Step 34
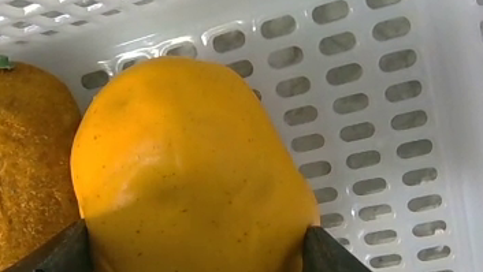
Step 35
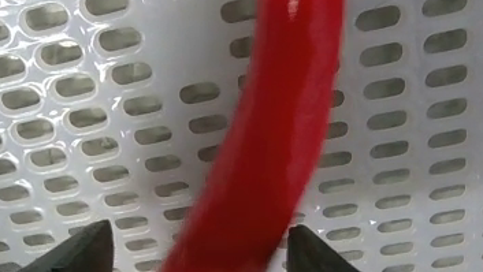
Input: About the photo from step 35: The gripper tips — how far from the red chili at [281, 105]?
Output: 4.6 centimeters
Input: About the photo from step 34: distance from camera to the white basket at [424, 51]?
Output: 15.6 centimeters
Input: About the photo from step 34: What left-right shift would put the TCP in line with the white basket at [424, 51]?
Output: 6.6 centimeters right
